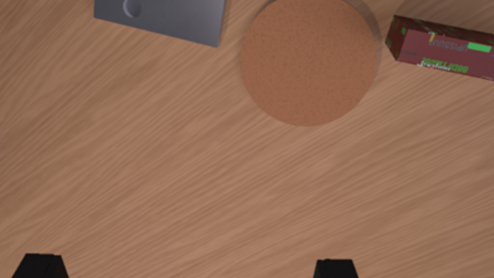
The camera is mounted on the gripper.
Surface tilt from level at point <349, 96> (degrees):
0 deg
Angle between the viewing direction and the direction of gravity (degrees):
25 deg
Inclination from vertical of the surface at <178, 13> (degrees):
90 deg
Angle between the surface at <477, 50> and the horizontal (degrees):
0 deg
